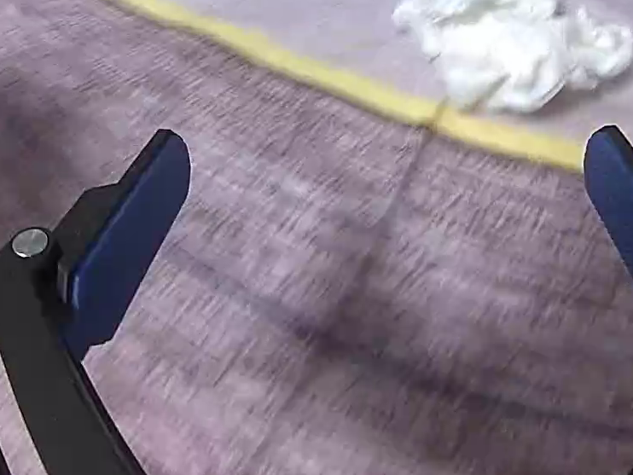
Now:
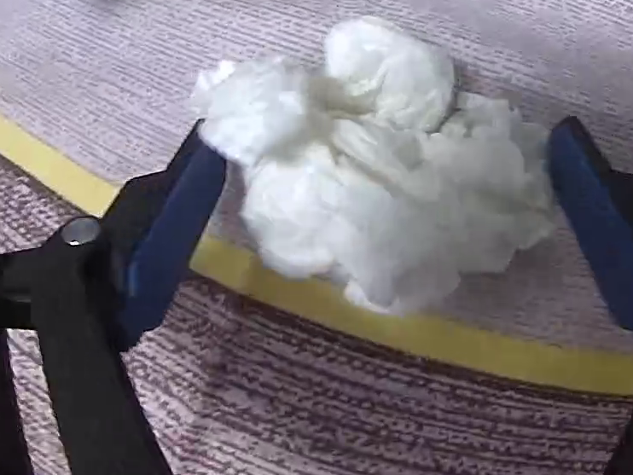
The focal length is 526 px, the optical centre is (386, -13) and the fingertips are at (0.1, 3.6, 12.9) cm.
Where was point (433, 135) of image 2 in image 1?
[549, 20]
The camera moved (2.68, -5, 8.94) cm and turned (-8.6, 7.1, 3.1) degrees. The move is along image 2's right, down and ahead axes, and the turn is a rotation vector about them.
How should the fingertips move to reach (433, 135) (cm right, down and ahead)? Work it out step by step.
In image 1: (549, 20)
Lens distortion: small
Without the rotation = (549, 20) rotated by (8.6, -7.1, -3.1) degrees = (480, -66)
Shift in y = -66 - 135 = -201 px
Pixels from centre = -66 - (-13) = -53 px
Depth = (focal length * move down - pixels from centre * move ahead) / shift = (526 * (-5) - (-53) * 8.94) / (-201) = (-2630 - (-473.82)) / (-201) = -2156.18 / (-201) = 10.7 cm
Right of the camera = (x - centre x) * depth / focal length = (433 - 386) * 10.7 / 526 = 1.0 cm
Down from the camera = (y - centre y) * depth / focal length = (135 - (-13)) * 10.7 / 526 = 3.0 cm
From the fingertips = (right, down, depth) - fingertips = (1.0, 3.0, 10.7) - (0.1, 3.6, 12.9) = (0.9, -0.6, -2.2) cm
Would closing now pinch that exact spot? maybe
